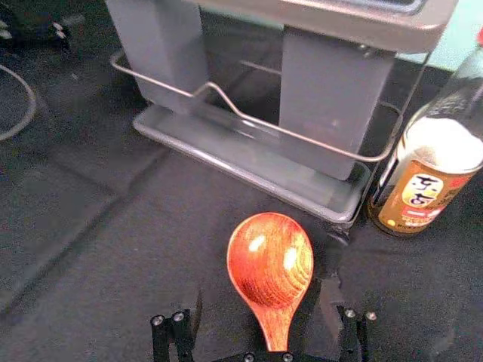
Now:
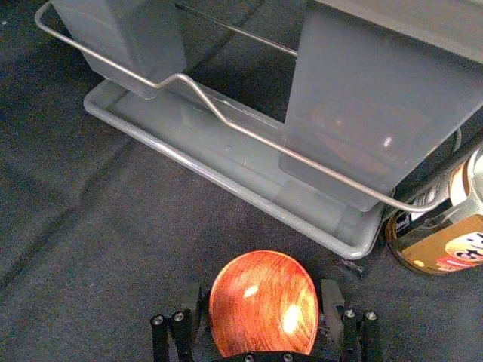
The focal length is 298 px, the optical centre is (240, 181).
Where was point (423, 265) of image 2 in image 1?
[394, 223]
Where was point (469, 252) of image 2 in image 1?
[417, 196]
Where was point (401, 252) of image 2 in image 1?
[378, 217]
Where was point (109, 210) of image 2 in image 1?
[150, 197]
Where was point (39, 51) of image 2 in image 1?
[99, 92]
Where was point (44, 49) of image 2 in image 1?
[102, 91]
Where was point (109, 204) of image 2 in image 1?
[150, 193]
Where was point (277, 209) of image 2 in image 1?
[279, 188]
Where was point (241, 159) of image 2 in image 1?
[252, 159]
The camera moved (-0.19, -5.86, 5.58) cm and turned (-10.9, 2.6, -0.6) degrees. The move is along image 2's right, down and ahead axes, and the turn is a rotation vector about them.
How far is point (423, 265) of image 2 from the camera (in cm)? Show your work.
Match in image 1: (394, 223)
Lens distortion: small
Without the rotation = (394, 223) rotated by (10.9, -2.6, 0.6) degrees = (376, 167)
Parallax in y = 167 − 265 = -98 px
Pixels from centre = 167 − 181 = -14 px
Depth = (focal length × move down − pixels from centre × move ahead) / parallax = (298 × (-5.86) − (-14) × 5.58) / (-98) = (-1746.28 − (-78.12)) / (-98) = -1668.16 / (-98) = 17.0 cm
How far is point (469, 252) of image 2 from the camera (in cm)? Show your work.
Match in image 1: (417, 196)
Lens distortion: small
Without the rotation = (417, 196) rotated by (10.9, -2.6, 0.6) degrees = (401, 141)
Parallax in y = 141 − 252 = -111 px
Pixels from centre = 141 − 181 = -40 px
Depth = (focal length × move down − pixels from centre × move ahead) / parallax = (298 × (-5.86) − (-40) × 5.58) / (-111) = (-1746.28 − (-223.2)) / (-111) = -1523.08 / (-111) = 13.7 cm
